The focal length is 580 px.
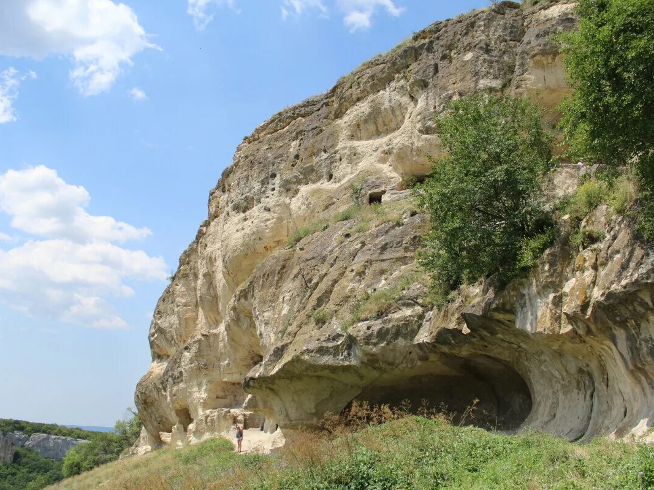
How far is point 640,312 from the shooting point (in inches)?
342

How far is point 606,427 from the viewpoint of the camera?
9752 millimetres

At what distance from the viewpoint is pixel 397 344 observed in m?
13.3

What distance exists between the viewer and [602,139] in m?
9.60

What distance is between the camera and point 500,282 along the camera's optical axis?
1161cm

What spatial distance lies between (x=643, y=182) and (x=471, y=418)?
7300 millimetres

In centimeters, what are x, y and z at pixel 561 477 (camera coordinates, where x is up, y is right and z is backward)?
(-305, 307, -752)

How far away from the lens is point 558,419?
11.2 meters

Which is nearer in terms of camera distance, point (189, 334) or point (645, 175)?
point (645, 175)

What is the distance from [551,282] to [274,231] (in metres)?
14.1

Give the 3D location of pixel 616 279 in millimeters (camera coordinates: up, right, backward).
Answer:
(-535, 4479, -8863)

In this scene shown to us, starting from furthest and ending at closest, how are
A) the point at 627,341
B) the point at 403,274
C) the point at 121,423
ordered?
the point at 121,423, the point at 403,274, the point at 627,341

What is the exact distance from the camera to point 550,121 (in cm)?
1796

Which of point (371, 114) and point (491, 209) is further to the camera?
point (371, 114)

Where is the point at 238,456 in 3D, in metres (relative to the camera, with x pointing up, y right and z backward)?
(-6.46, -2.72, -17.63)

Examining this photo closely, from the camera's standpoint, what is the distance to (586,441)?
989 cm

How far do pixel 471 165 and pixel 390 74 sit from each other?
34.6 feet

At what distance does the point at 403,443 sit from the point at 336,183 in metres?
12.8

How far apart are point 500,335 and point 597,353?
81.4 inches

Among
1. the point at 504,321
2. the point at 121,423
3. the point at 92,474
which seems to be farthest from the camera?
the point at 121,423

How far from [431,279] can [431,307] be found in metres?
0.74

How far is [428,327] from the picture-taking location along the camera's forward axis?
12.9 m

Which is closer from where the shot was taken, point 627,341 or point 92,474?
point 627,341
